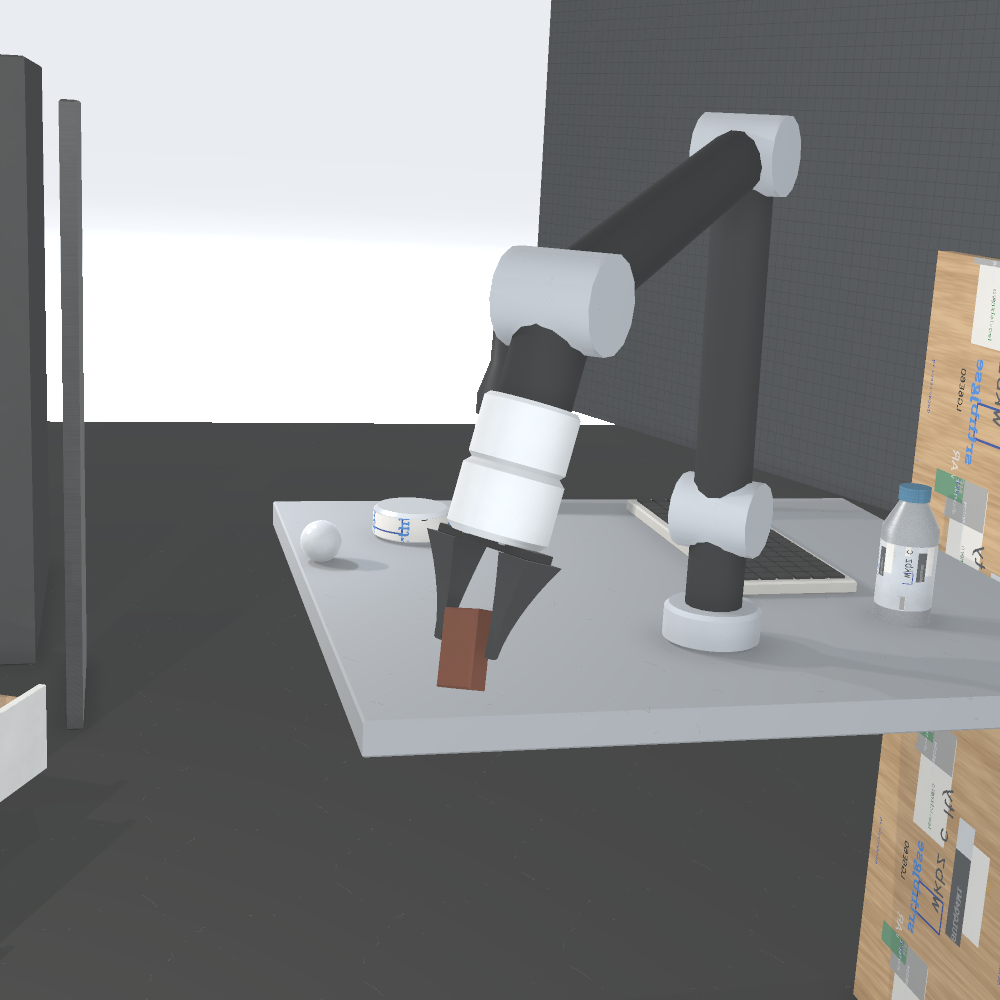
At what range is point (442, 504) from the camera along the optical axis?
174.2 centimetres

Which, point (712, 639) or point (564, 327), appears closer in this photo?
point (564, 327)

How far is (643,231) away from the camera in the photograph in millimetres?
1092

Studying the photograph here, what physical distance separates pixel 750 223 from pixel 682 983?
131.9 cm

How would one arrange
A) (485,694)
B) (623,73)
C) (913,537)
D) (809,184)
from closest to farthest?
(485,694) < (913,537) < (809,184) < (623,73)

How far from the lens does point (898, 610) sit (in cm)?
150.2

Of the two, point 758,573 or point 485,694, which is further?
point 758,573

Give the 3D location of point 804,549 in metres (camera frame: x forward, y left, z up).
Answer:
(1.714, -0.333, -0.054)

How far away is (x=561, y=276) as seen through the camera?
3.276ft

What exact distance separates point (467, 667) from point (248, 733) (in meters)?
2.14

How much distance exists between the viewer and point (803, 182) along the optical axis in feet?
18.00

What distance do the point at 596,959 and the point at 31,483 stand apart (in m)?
1.66

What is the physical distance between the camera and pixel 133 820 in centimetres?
267.2

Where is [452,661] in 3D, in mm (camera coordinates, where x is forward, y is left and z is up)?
(1030, 31, -106)

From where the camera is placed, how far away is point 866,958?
2.20m

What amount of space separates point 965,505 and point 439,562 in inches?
42.70

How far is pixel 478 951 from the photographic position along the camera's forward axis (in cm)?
230.5
